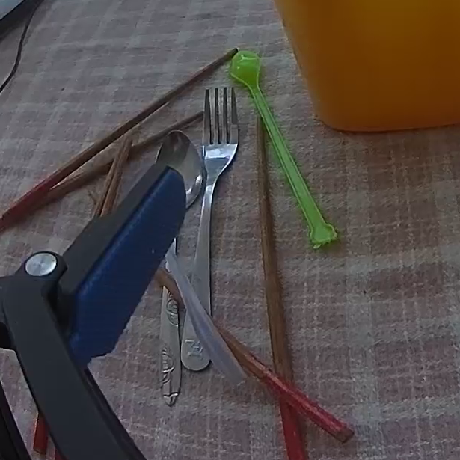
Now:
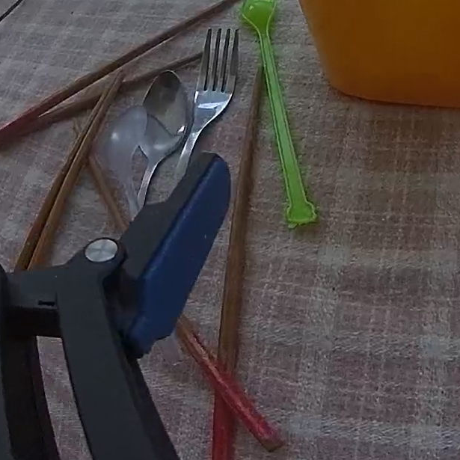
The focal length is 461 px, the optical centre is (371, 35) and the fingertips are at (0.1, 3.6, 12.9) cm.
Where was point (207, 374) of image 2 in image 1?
[270, 387]
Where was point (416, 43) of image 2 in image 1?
[400, 75]
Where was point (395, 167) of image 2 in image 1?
[395, 183]
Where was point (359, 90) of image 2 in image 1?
[352, 125]
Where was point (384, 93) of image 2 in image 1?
[374, 124]
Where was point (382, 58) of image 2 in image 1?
[372, 92]
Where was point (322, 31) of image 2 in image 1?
[315, 79]
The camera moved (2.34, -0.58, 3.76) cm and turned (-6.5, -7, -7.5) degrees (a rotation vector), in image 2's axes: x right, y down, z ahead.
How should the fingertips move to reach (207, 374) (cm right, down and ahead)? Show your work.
Same point in image 1: (270, 387)
Lens distortion: too large to triangulate
Estimated depth ≈ 14.0 cm
Right of the camera ≈ -6.6 cm
Down from the camera ≈ 13.7 cm
From the fingertips = (right, down, depth) − fingertips = (-6.6, 13.7, 14.0) − (0.1, 3.6, 12.9) = (-6.7, 10.1, 1.1) cm
Between the fingers? no
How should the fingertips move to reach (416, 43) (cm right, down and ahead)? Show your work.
Same point in image 1: (400, 75)
Lens distortion: small
With the camera's turn undone = (400, 75) rotated by (6.5, 7, 7.5) degrees = (455, 30)
Shift in x = 455 − 416 = 39 px
Pixels from centre = 455 − 371 = 84 px
Depth = (focal length × move right − pixels from centre × move ahead) / shift = (461 × 2.34 − 84 × 3.76) / 39 = (1078.74 − 315.84) / 39 = 762.9 / 39 = 19.6 cm
Right of the camera = (x − centre x) × depth / focal length = (416 − 371) × 19.6 / 461 = 1.9 cm
Down from the camera = (y − centre y) × depth / focal length = (43 − 35) × 19.6 / 461 = 0.3 cm
From the fingertips = (right, down, depth) − fingertips = (1.9, 0.3, 19.6) − (0.1, 3.6, 12.9) = (1.8, -3.3, 6.7) cm
Between the fingers? no
